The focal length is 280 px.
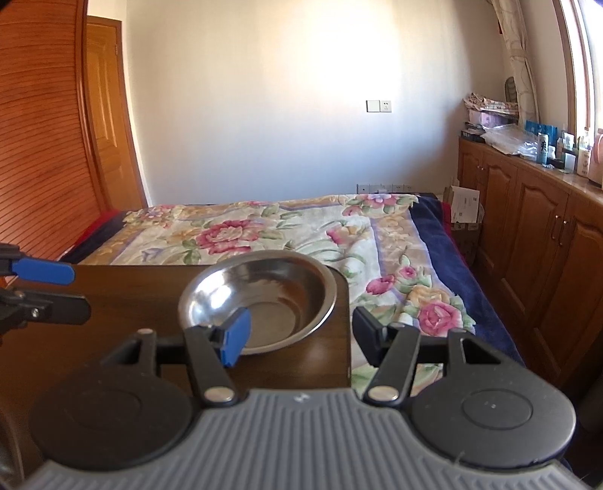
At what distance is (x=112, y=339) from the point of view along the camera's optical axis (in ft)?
0.740

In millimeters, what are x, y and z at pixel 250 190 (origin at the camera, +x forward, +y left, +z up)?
(2045, 401, 427)

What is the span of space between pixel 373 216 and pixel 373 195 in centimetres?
18.9

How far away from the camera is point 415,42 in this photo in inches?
54.35

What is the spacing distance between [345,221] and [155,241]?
30.66 inches

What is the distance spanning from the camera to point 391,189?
1.910 meters

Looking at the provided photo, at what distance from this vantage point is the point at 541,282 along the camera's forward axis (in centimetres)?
85.0

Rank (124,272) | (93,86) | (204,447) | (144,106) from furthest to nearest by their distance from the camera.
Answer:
1. (144,106)
2. (93,86)
3. (124,272)
4. (204,447)

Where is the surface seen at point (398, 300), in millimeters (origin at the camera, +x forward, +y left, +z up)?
(641, -231, -130)

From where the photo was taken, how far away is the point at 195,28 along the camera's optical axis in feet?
4.801

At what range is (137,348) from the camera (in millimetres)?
75

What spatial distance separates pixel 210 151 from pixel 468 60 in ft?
6.637

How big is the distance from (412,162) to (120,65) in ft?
7.968

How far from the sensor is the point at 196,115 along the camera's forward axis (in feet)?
5.923

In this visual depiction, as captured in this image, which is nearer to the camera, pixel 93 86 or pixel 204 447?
pixel 204 447

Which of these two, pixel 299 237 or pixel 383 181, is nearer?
pixel 299 237

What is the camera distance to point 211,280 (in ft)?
0.820

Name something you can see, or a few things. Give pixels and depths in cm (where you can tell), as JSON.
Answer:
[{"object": "slatted wooden door", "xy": [45, 143]}, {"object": "steel bowl", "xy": [260, 300], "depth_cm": 25.1}, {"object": "floral cover", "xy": [286, 230], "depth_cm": 105.0}, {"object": "dark wooden table", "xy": [124, 302], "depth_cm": 28.0}]
